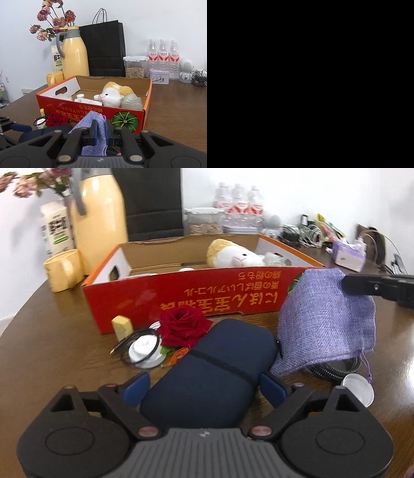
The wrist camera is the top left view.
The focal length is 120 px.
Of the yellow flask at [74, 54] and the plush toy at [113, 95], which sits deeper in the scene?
the yellow flask
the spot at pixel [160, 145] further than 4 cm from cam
yes
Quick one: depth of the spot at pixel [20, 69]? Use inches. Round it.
~45 in
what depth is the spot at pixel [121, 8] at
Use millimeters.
~631 mm
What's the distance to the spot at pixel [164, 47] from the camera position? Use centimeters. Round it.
~60 cm
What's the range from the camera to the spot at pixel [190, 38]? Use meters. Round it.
~0.54 m
